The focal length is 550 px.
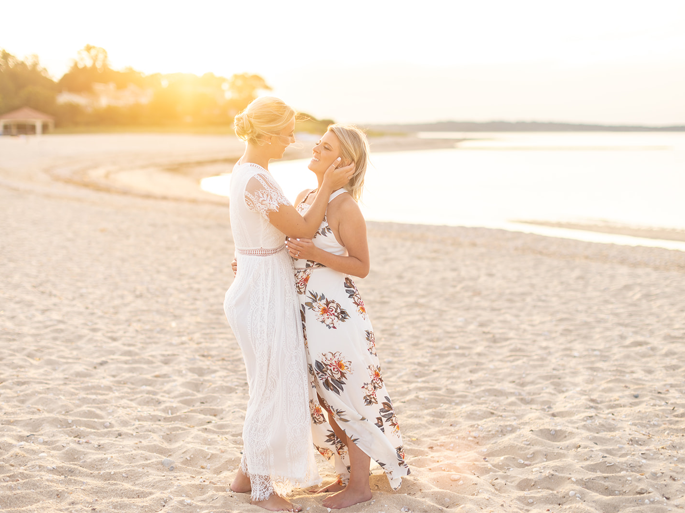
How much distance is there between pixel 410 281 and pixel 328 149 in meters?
6.12

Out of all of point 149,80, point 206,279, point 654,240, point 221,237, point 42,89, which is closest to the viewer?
point 206,279

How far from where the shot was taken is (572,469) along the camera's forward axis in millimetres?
3487

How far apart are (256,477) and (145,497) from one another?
0.66 meters

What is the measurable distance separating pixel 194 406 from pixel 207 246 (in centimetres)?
681

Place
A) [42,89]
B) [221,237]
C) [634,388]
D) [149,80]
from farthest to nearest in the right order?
1. [149,80]
2. [42,89]
3. [221,237]
4. [634,388]

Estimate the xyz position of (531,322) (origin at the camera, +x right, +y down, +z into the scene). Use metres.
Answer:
(2.32, 0.82, 6.73)

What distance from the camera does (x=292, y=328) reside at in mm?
2890

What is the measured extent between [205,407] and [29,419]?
1256mm

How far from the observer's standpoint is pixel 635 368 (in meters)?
5.22

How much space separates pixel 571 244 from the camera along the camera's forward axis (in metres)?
12.4

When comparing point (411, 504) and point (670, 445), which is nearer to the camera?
point (411, 504)

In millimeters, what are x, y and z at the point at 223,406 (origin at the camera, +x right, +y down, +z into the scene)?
(-973, 1228, 4450)

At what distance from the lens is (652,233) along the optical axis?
15261 mm

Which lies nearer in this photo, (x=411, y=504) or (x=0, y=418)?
(x=411, y=504)

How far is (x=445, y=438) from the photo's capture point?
400cm

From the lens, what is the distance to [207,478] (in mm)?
3364

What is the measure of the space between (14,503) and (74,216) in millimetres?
11213

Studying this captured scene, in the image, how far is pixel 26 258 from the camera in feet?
28.3

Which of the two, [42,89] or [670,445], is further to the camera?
[42,89]

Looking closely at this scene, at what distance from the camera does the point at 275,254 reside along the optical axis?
2.89 m

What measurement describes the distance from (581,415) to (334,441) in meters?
2.21

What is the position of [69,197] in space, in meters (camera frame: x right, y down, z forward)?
(-8.25, -1.77, 16.39)
